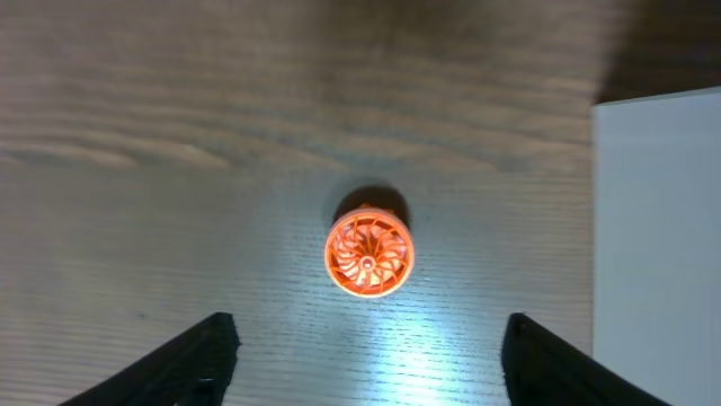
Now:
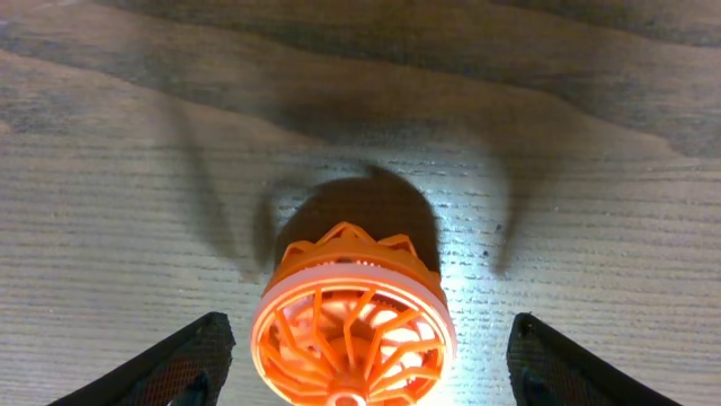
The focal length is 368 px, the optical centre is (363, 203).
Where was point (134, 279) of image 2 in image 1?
[261, 241]
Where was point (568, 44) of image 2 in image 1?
[445, 130]
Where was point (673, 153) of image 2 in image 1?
[497, 170]
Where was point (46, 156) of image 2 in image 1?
[239, 178]
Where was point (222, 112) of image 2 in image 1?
[316, 158]
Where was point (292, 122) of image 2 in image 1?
[343, 161]
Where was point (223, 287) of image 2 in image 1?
[304, 244]
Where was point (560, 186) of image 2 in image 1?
[455, 186]
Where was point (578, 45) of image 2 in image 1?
[449, 130]
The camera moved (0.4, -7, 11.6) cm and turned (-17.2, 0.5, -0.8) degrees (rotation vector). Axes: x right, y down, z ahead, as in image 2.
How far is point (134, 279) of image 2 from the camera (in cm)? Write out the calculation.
Same point in image 1: (261, 241)
Lens distortion: small
Corrected for the turn = (261, 241) rotated by (17.2, -0.5, 0.8) degrees = (256, 128)
Parallax in y = 128 - 279 = -151 px
Pixels from centre = 128 - 203 = -75 px
Depth = (focal length * move down - pixels from centre * move ahead) / parallax = (368 * (-7) - (-75) * 11.6) / (-151) = (-2576 - (-870)) / (-151) = -1706 / (-151) = 11.3 cm
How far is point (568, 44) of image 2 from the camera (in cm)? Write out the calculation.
Same point in image 1: (445, 130)
Lens distortion: small
Corrected for the turn = (445, 130) rotated by (17.2, -0.5, 0.8) degrees = (453, 6)
Parallax in x = 453 - 568 = -115 px
Pixels from centre = 453 - 363 = 90 px
Depth = (focal length * move right - pixels from centre * move ahead) / parallax = (368 * 0.4 - 90 * 11.6) / (-115) = (147.2 - 1044) / (-115) = -896.8 / (-115) = 7.8 cm
